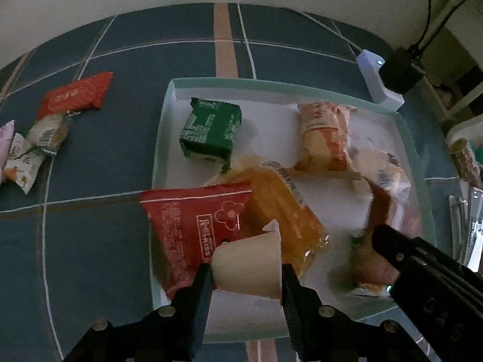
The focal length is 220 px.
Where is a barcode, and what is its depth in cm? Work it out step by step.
Position in the image: (272, 165)
Opposite edges: (267, 160), (300, 195)
Size in the image = √((300 - 267)² + (195 - 160)²) = 48 px
Real size ≈ 3.6 cm
Depth = focal length × real size / size in the image = 220 × 3.6 / 48 = 16.5 cm
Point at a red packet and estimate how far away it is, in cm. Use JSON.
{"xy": [81, 94], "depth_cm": 19.1}
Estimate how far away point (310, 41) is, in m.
0.282
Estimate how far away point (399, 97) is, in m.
0.248
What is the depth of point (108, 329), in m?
0.063
